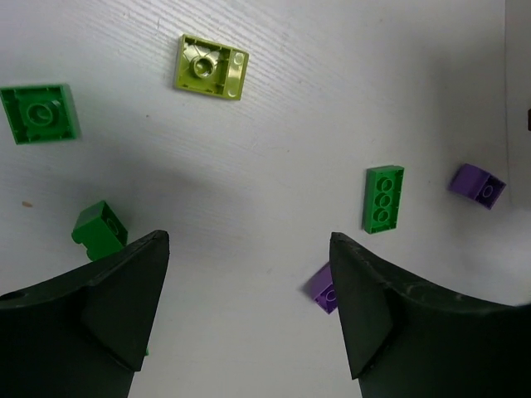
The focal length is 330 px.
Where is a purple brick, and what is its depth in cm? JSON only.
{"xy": [473, 182], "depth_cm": 32.9}
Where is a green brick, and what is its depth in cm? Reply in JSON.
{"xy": [384, 180], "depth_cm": 29.8}
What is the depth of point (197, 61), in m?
0.211
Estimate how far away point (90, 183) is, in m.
0.228
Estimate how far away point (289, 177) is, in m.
0.278
